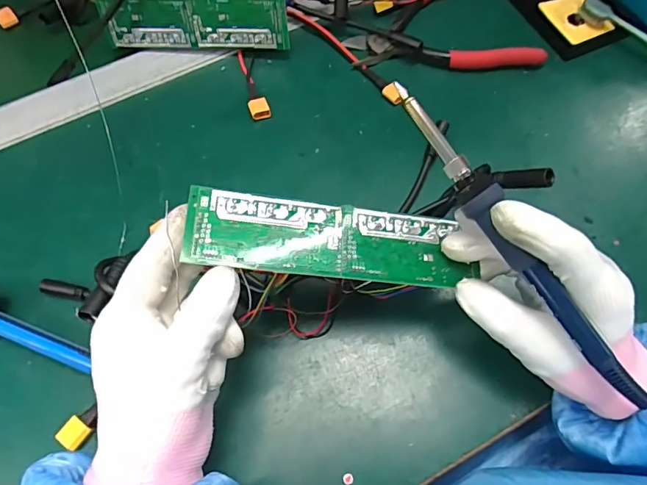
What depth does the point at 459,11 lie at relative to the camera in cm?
48.4

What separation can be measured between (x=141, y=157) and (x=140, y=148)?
0.011 metres

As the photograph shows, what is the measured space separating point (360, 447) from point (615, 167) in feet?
0.979

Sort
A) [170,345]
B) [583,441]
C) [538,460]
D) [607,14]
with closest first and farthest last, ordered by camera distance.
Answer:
[170,345]
[583,441]
[538,460]
[607,14]

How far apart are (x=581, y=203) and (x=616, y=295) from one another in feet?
0.513

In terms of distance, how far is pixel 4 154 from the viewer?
0.421 m

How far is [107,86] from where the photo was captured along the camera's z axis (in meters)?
0.441

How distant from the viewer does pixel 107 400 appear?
0.233m

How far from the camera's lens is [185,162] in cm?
40.4

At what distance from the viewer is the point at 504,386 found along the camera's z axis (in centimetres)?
31.3

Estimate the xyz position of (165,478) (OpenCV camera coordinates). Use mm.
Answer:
(-75, 112, 224)

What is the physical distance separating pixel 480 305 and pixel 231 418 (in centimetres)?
17.8

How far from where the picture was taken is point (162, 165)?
1.326 feet

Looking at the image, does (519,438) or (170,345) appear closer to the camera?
(170,345)

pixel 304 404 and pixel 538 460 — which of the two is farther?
pixel 538 460

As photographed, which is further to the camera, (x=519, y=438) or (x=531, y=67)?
(x=531, y=67)

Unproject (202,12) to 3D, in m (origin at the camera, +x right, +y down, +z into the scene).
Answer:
(-0.109, -0.209, 0.428)

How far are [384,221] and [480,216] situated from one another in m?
0.060

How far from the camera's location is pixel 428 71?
429 millimetres

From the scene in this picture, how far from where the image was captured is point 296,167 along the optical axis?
15.50 inches

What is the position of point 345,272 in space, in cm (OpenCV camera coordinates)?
(1.3, 1.7, 26.5)

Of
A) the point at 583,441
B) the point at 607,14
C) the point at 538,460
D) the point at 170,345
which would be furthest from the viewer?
the point at 607,14
